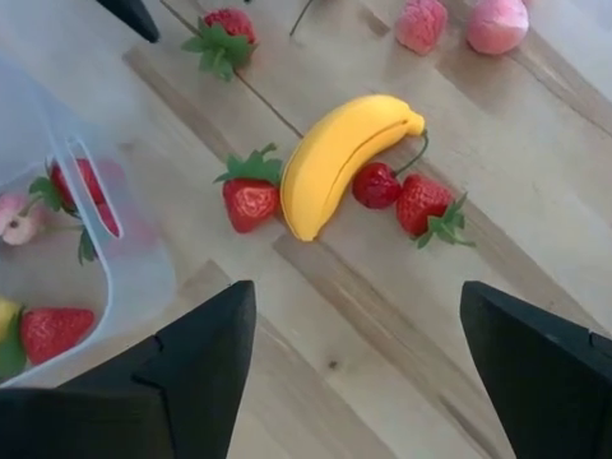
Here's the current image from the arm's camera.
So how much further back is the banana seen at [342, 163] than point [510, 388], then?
roughly 133 millimetres
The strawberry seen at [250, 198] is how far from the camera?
roughly 222 millimetres
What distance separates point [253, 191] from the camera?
roughly 223 millimetres
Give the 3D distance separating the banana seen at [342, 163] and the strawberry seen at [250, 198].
roughly 52 millimetres
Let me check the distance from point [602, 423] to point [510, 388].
roughly 24 millimetres
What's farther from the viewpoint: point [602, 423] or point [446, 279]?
point [446, 279]
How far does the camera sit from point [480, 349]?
roughly 95 millimetres
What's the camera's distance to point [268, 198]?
roughly 225 millimetres
